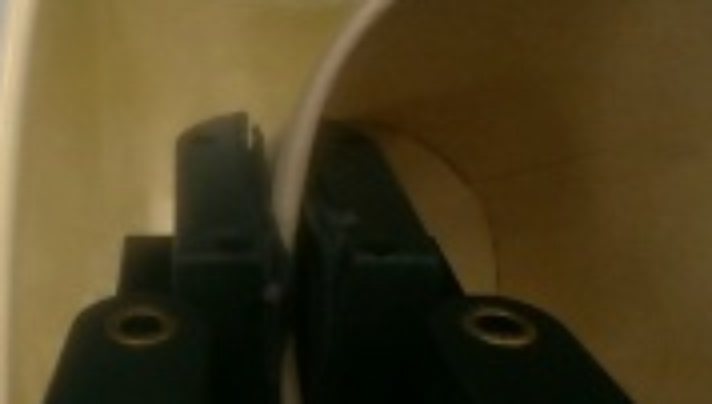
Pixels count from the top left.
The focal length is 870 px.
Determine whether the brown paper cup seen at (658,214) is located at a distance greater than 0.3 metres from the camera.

No.

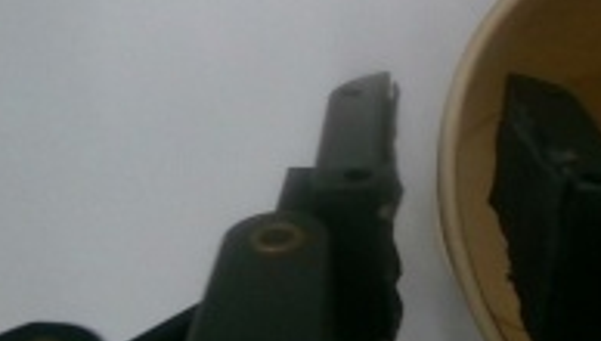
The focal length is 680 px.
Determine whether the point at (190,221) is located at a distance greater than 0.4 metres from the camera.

No.

